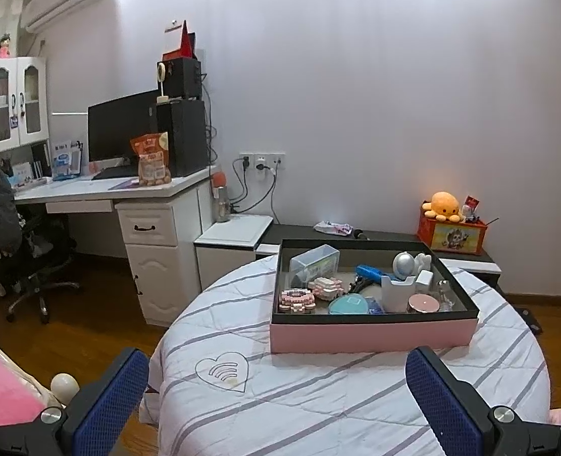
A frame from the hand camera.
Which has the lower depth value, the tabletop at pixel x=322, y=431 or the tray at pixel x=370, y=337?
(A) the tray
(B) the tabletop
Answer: (B)
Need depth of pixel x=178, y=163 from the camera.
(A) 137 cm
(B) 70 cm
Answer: (A)
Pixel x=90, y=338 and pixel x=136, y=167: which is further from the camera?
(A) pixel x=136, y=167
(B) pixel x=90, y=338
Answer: (A)
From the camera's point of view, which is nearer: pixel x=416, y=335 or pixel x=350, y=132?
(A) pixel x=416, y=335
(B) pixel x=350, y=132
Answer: (A)
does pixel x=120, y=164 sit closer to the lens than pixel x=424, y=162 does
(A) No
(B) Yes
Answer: (A)
